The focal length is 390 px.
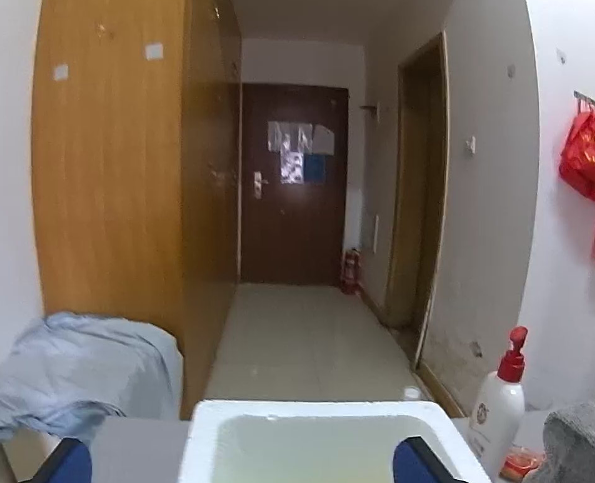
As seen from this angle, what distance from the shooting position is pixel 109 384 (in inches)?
36.02

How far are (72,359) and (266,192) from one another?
9.537ft

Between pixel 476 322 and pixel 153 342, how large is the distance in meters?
1.383

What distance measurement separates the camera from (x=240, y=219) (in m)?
3.789

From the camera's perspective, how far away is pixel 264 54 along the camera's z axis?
3.576 meters

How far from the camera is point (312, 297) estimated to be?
357.2 centimetres

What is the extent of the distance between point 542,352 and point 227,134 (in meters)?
2.403

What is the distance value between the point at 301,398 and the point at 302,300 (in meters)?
1.611

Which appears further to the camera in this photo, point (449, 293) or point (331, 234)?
point (331, 234)

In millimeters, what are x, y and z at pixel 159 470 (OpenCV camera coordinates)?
(-152, 253, 353)

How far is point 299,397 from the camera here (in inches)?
72.94

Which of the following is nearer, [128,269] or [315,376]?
[128,269]

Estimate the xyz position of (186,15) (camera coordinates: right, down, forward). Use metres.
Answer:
(-0.350, -0.840, 1.181)

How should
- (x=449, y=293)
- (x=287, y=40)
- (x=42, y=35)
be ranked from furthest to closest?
(x=287, y=40) > (x=449, y=293) > (x=42, y=35)

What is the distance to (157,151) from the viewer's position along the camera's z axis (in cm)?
122.2

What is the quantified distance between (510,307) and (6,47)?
81.76 inches

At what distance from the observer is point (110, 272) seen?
127.6 centimetres

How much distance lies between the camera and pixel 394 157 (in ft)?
9.497

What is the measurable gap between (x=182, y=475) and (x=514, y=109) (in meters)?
1.672

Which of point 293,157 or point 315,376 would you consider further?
point 293,157

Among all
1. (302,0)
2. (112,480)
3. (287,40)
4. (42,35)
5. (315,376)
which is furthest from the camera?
(287,40)

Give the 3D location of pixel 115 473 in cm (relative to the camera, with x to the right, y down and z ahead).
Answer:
(-20.0, 25.2, 33.3)

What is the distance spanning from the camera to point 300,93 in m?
3.657
